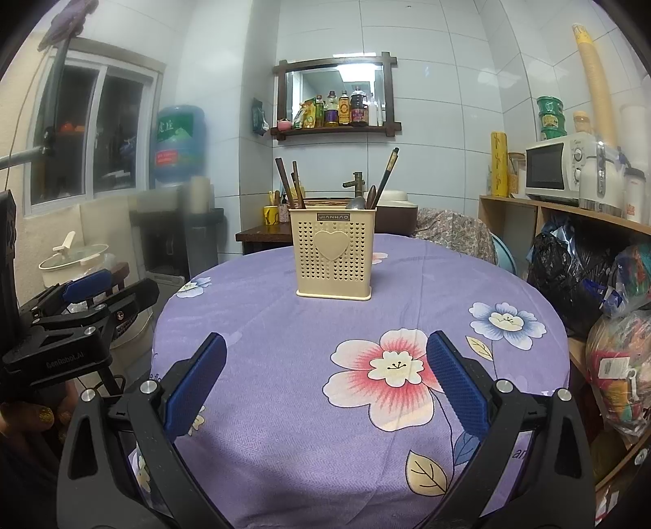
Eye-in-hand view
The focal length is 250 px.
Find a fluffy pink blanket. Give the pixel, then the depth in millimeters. No fluffy pink blanket in this image
Compare the surface at (538, 226) with the purple cloth at (265, 309): which one is closer to the camera? The purple cloth at (265, 309)
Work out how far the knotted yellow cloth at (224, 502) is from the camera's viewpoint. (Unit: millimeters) Can't see any knotted yellow cloth
the depth at the big pink flower in millimeters? 251mm
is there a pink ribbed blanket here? No
